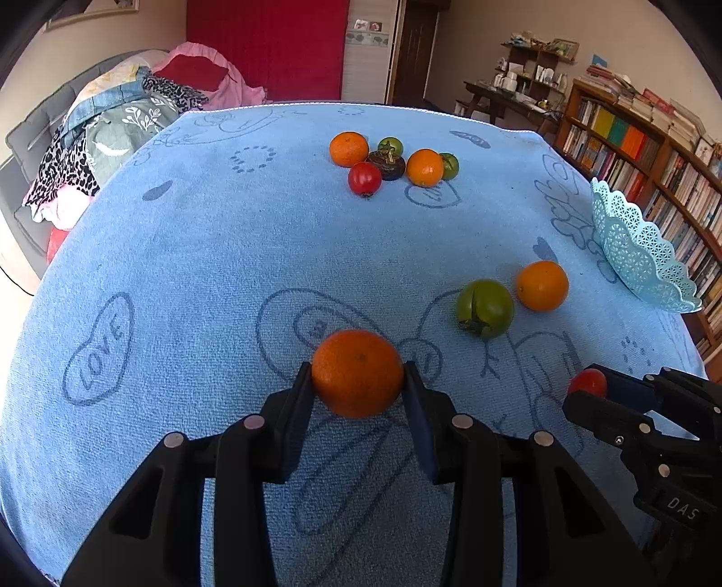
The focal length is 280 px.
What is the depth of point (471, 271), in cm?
19.2
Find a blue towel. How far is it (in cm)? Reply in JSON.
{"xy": [181, 271], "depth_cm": 15.7}
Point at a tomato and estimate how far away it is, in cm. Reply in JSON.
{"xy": [588, 383], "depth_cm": 10.6}
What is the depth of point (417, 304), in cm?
16.9
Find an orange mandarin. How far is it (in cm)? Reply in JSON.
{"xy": [358, 373], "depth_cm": 10.5}
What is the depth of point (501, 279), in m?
0.191
